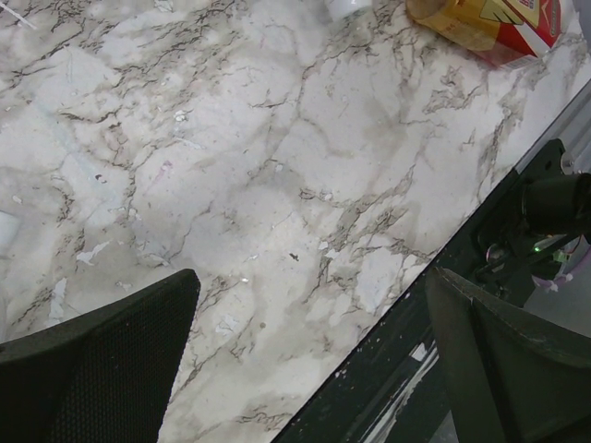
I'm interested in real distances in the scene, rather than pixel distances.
need distance the point at (x=268, y=70) to the point at (x=111, y=342)
Don't use digits.

twenty-four centimetres

How much is the distance from the point at (x=571, y=320) to the point at (x=518, y=408)? Don't use digits.

fifty centimetres

Which sits closer to the camera, the point at (x=571, y=320) or the point at (x=518, y=408), in this frame?

the point at (x=518, y=408)

depth from camera for the point at (x=111, y=342)
Don't use digits.

nine centimetres

Do you think the point at (x=566, y=58) or the point at (x=268, y=70) is closer to the camera?

the point at (x=268, y=70)

